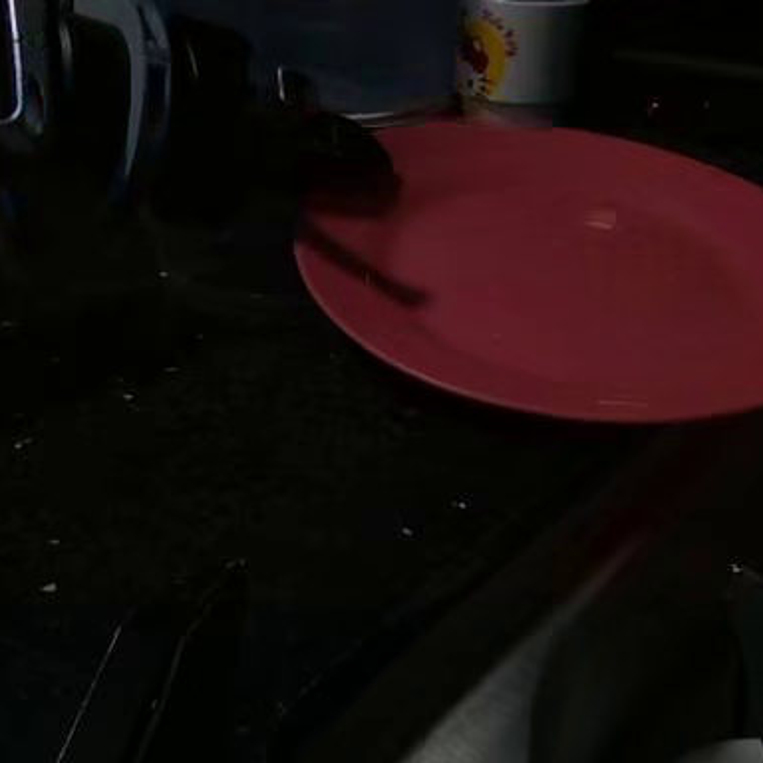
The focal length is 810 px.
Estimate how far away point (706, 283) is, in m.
0.327
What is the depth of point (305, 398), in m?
0.264
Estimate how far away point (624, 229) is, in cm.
35.4
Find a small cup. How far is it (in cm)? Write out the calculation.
Position in the image: (515, 60)
Edge pixels: (459, 52), (575, 52)
Apparent span = 575 - 459 = 116 px
Physical span ≈ 7.3 cm
Distance = focal length · physical span / apparent span = 810 · 7.3 / 116 = 51.0 cm
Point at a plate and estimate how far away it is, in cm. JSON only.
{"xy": [559, 273], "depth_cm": 32.8}
